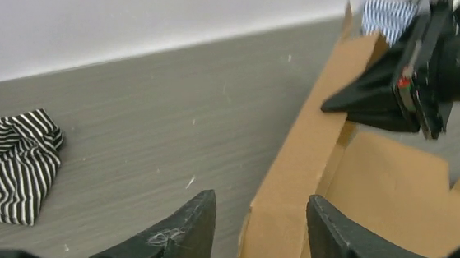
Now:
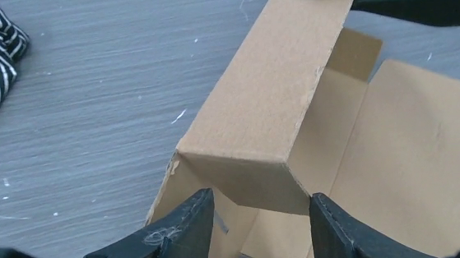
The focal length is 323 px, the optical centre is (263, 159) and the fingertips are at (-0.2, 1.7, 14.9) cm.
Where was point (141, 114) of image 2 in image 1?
[161, 184]
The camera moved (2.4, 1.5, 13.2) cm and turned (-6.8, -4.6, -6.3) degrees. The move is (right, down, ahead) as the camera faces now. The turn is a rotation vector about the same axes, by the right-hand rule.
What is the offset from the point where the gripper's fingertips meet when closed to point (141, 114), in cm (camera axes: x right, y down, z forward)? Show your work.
Same point in image 1: (161, 184)
Lens distortion: small
With the camera's turn undone = (161, 184) rotated by (6.8, 4.6, 6.3) degrees = (189, 136)
Parallax in x = 189 - 141 = 48 px
Pixels from centre = 189 - 263 = -74 px
Depth = (focal length * move right - pixels from centre * move ahead) / parallax = (323 * 2.4 - (-74) * 13.2) / 48 = (775.2 - (-976.8)) / 48 = 1752 / 48 = 36.5 cm
Right of the camera = (x - centre x) * depth / focal length = (141 - 263) * 36.5 / 323 = -13.8 cm
Down from the camera = (y - centre y) * depth / focal length = (114 - 159) * 36.5 / 323 = -5.1 cm
Offset = (right, down, depth) - fingertips = (-13.8, -5.1, 36.5) - (-0.2, 1.7, 14.9) = (-13.6, -6.8, 21.6) cm
Between the fingers? no
